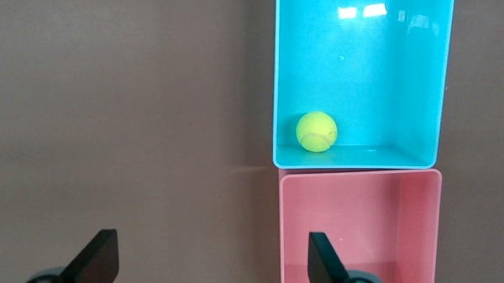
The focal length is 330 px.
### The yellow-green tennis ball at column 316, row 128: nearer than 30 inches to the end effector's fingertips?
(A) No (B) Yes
B

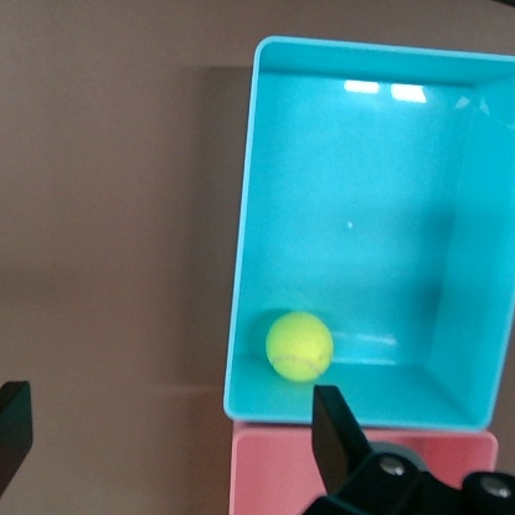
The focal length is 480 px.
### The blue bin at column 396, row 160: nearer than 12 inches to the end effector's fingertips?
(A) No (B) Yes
A

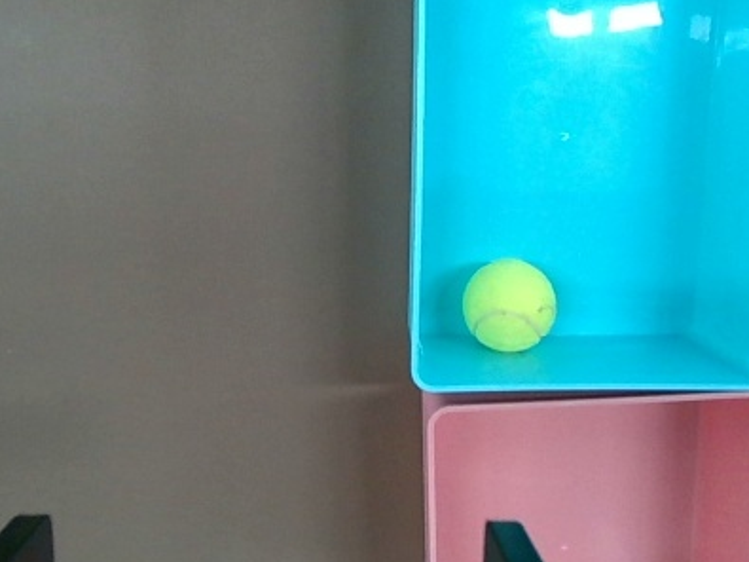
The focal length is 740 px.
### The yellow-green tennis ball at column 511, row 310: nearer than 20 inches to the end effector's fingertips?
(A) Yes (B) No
A

